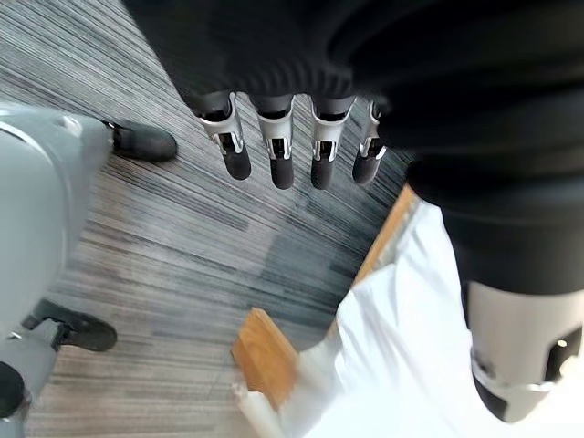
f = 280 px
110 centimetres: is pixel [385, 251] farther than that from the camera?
no

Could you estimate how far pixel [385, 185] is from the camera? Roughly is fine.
about 81 centimetres

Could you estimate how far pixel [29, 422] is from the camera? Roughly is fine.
about 61 centimetres

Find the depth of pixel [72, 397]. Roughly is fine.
about 64 centimetres

